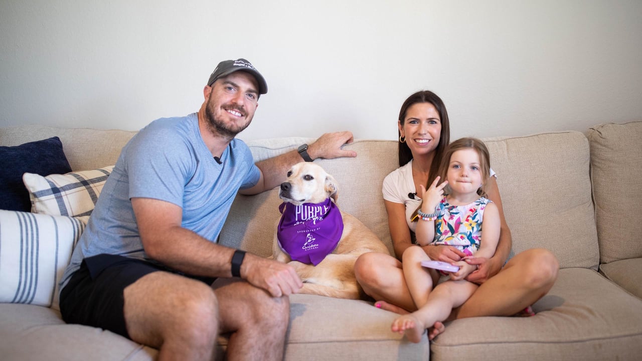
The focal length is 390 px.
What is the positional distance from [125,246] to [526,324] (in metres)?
1.57

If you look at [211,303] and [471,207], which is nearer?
[211,303]

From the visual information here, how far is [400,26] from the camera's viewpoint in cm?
253

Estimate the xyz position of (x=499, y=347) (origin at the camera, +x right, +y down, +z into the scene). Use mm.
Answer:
(616, 574, 1348)

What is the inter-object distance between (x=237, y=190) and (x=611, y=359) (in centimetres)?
167

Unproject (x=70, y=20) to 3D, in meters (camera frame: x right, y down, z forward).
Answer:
(-1.76, -1.12, 2.74)

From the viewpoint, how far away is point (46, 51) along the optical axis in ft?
9.23

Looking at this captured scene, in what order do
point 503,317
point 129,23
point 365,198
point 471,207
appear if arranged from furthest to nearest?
point 129,23, point 365,198, point 471,207, point 503,317

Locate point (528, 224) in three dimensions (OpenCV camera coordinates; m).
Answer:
(1.09, 0.23, 2.06)

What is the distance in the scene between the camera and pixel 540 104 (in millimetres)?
2555

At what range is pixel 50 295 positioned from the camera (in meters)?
1.57

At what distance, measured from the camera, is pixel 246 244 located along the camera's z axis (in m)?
2.19

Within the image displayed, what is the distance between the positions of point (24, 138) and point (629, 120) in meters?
3.82

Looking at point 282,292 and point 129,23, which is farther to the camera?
point 129,23

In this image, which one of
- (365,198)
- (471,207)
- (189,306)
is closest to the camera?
(189,306)

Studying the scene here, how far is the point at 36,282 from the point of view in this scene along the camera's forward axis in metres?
1.55

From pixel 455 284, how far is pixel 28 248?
1.71 m

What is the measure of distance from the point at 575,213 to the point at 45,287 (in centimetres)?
253

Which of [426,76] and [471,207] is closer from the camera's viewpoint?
[471,207]

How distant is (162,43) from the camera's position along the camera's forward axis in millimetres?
2693

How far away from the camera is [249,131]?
2748mm

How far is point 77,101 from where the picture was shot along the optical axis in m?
2.85

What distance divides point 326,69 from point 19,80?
2266 mm
